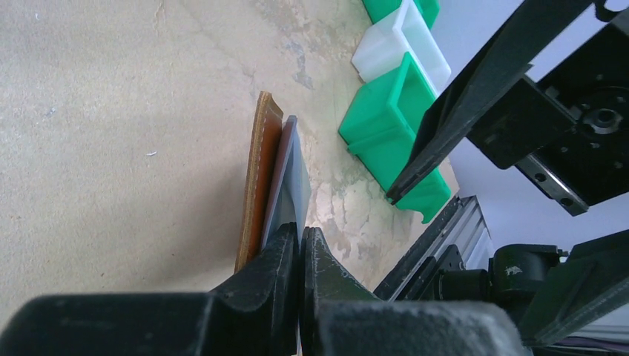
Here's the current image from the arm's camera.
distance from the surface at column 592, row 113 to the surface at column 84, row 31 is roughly 301 millimetres
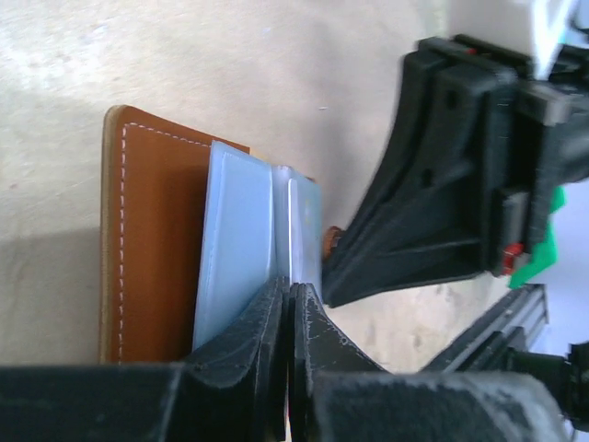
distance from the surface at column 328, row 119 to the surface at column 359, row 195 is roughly 56 millimetres
